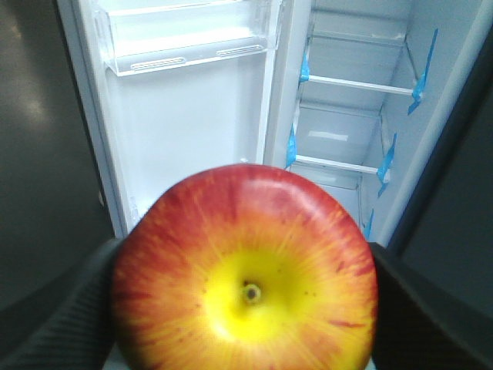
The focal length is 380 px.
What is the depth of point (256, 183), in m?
0.098
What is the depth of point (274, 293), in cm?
9.4
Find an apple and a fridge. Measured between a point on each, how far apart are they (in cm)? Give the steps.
Apple: pixel (245, 271), depth ≈ 9.4 cm
Fridge: pixel (336, 92), depth ≈ 134.9 cm
Offset in the image plane ≈ 44.6 cm
Depth offset = 134.9 − 9.4 = 125.5 cm
Straight-line distance = √(offset in the image plane² + depth offset²) = √(44.6² + 125.5²) = 133.2 cm
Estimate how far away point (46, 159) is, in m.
2.070
